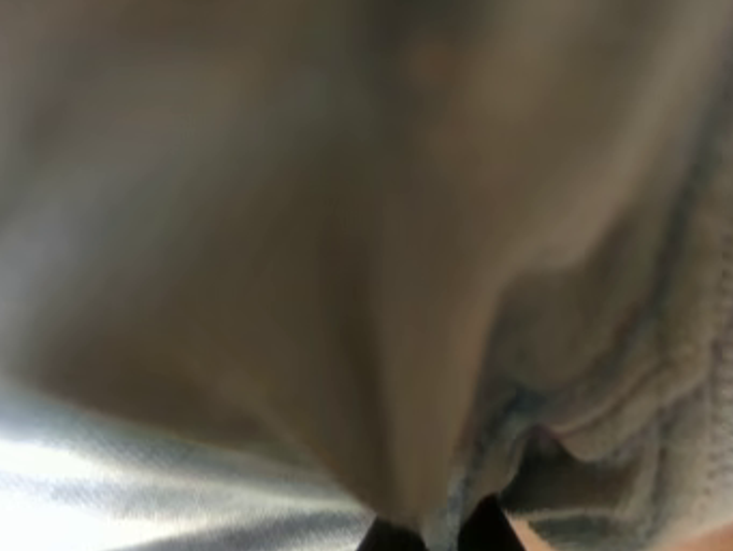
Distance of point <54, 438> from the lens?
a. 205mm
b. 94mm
b. 94mm
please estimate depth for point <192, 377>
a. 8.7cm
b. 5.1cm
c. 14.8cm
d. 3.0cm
a. 8.7cm
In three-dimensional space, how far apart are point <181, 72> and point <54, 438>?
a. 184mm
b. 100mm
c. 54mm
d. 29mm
c. 54mm
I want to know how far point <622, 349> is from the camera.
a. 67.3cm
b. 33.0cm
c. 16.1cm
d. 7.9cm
d. 7.9cm
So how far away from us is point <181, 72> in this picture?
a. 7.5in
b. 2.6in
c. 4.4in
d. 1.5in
b. 2.6in
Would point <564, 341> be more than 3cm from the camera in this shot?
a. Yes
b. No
a. Yes
